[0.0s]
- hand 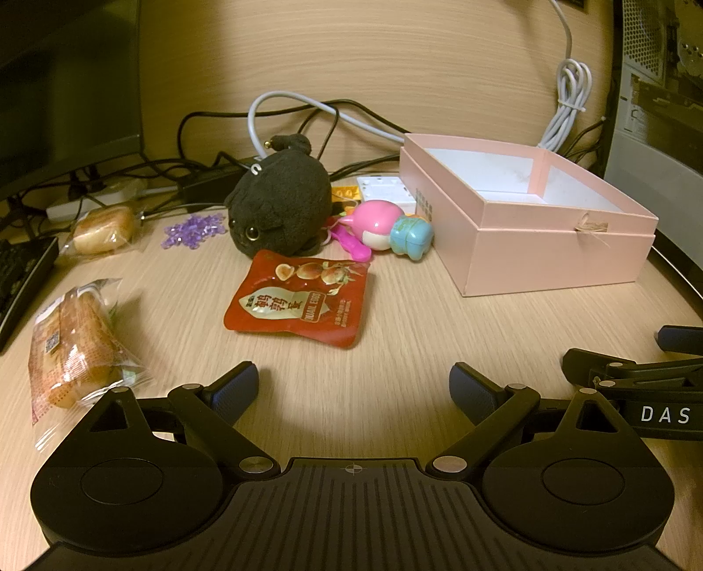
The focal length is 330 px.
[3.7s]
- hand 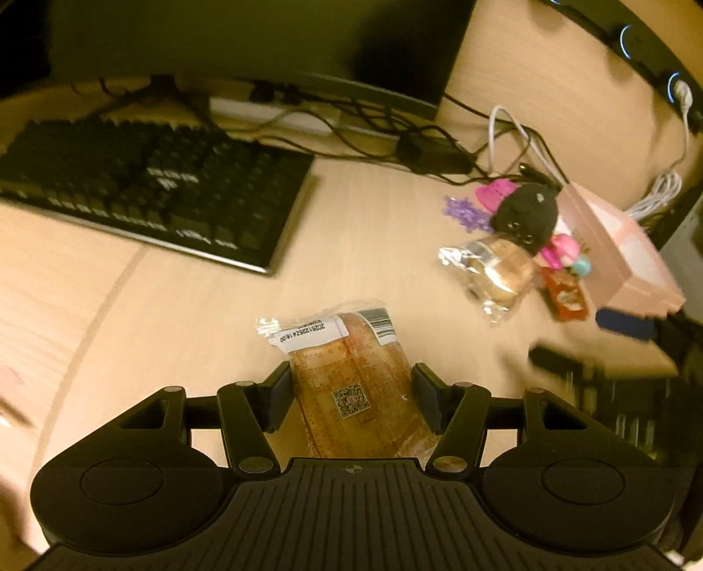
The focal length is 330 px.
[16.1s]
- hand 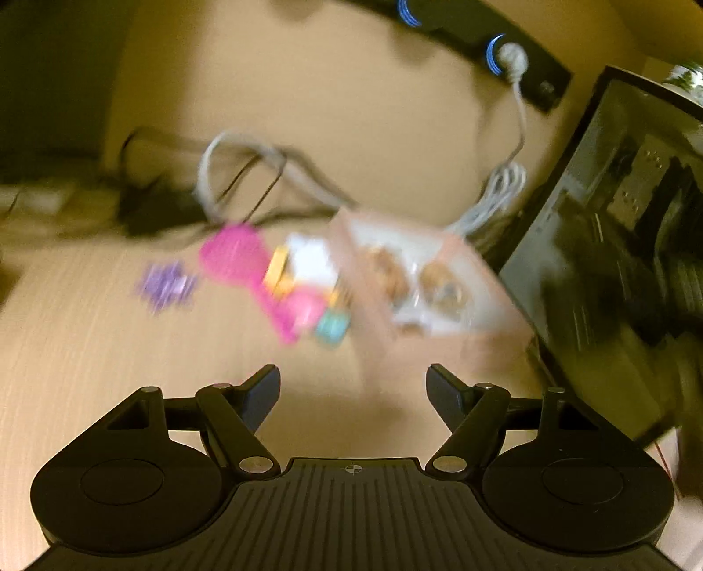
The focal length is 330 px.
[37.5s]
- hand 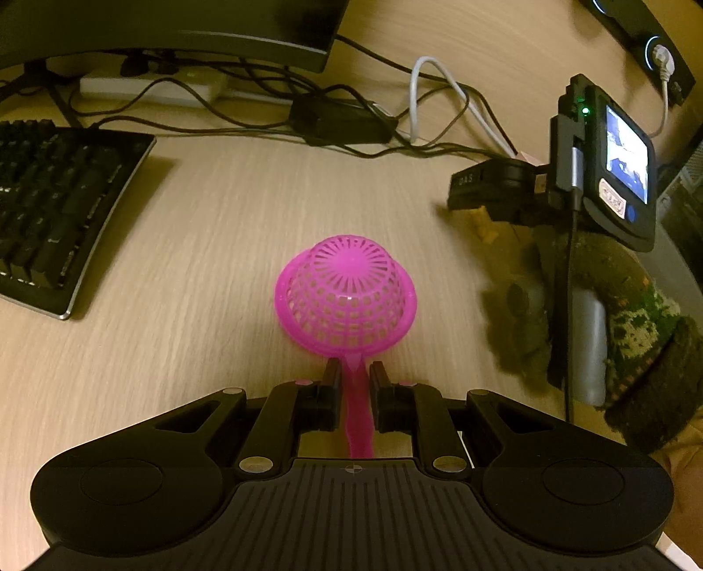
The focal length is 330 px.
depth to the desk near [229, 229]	207mm
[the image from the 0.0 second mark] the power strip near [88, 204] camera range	337mm
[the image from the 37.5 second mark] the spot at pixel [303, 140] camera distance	302mm
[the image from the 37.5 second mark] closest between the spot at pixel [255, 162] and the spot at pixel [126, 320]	The spot at pixel [126, 320]
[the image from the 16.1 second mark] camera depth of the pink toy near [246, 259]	328mm
